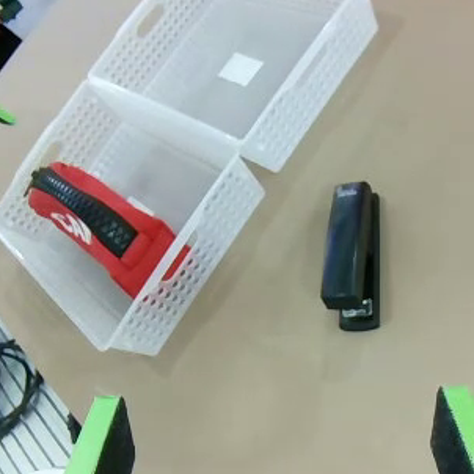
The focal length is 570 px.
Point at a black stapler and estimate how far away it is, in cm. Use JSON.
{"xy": [352, 275], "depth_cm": 41.2}
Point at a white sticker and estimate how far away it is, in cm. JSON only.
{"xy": [239, 68], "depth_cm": 63.5}
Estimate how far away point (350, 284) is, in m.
0.409
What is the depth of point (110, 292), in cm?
59.1
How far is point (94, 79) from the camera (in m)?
0.633
